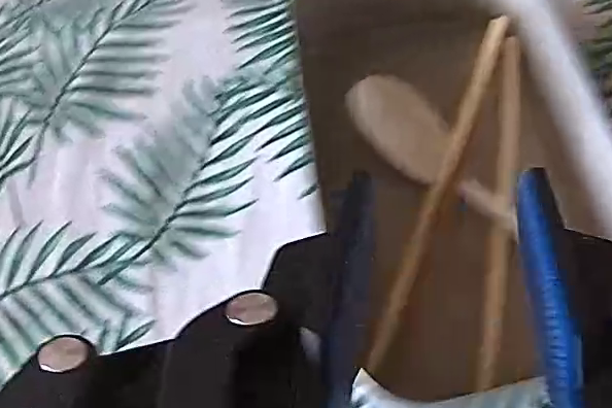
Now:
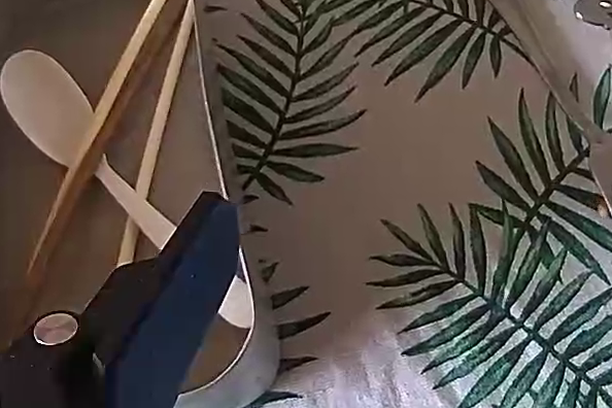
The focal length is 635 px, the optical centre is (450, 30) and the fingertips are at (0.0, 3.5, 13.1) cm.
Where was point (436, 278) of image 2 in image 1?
out of view
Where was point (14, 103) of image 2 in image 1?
[368, 126]
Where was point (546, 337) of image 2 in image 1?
out of view
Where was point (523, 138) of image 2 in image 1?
out of view
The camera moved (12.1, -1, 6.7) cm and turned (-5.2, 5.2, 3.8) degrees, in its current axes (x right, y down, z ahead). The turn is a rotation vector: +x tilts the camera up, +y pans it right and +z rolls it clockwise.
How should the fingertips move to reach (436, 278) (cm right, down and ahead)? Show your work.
Match in image 1: out of view, so can't triangulate
Depth ~ 21.5 cm
Right of the camera ~ -0.5 cm
Down from the camera ~ 8.9 cm
From the fingertips = (right, down, depth) - fingertips = (-0.5, 8.9, 21.5) - (0.0, 3.5, 13.1) = (-0.5, 5.4, 8.4) cm
Would the fingertips close on that exact spot? no
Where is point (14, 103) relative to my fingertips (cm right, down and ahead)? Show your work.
Match in image 1: (368, 126)
Lens distortion: too large to triangulate
Depth ~ 21.5 cm
Right of the camera ~ -17.9 cm
Down from the camera ~ 3.0 cm
From the fingertips = (right, down, depth) - fingertips = (-17.9, 3.0, 21.5) - (0.0, 3.5, 13.1) = (-17.9, -0.5, 8.4) cm
Would the fingertips close on that exact spot? no
